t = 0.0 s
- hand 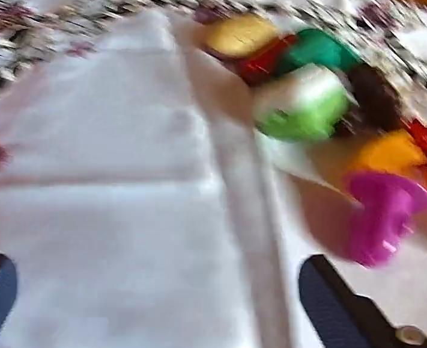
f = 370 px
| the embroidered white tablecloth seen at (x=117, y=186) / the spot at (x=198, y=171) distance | 0.051 metres |
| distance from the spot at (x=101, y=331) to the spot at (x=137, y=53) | 0.228 metres |
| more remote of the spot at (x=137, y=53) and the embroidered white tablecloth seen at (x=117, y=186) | the spot at (x=137, y=53) |
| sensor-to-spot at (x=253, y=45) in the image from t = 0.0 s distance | 0.301 metres |
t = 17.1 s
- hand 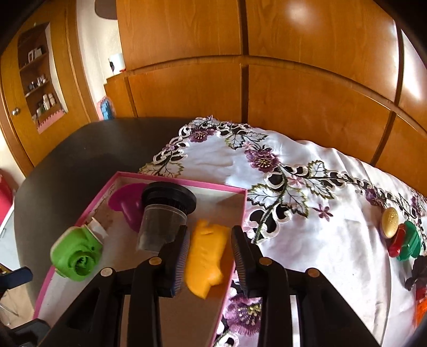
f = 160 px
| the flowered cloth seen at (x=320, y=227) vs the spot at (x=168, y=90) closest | the flowered cloth seen at (x=320, y=227) |
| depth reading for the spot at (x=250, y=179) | 0.222 metres |
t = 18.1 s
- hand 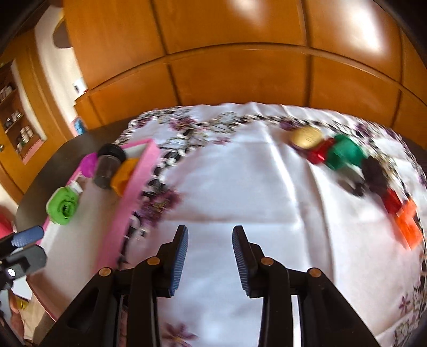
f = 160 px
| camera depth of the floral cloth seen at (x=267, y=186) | 0.188 metres |
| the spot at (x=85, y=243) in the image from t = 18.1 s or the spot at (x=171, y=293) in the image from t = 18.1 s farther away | the spot at (x=85, y=243) in the image from t = 18.1 s |
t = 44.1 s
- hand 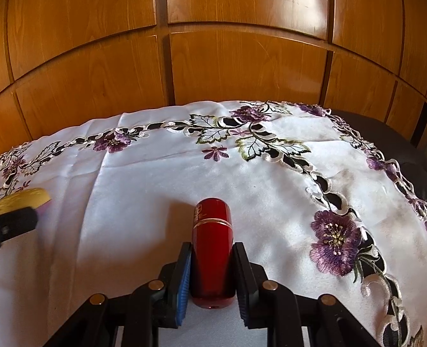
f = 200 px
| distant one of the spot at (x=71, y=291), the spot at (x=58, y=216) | the spot at (x=58, y=216) |
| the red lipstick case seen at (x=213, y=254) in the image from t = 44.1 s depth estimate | 0.101 metres |
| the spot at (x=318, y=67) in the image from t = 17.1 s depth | 0.213 metres |
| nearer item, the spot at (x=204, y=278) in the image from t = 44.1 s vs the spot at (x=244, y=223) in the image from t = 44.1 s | the spot at (x=204, y=278) in the image from t = 44.1 s |
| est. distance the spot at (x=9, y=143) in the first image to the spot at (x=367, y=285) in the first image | 0.248 metres |
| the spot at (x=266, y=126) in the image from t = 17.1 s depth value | 0.369 metres |
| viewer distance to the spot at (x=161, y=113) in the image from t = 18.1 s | 0.414 metres |
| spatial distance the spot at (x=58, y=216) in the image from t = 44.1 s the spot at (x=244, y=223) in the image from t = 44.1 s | 0.171 metres |
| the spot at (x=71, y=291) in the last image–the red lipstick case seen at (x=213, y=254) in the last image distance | 0.104 metres |
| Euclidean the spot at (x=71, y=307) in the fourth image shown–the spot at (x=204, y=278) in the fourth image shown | 0.095 metres |
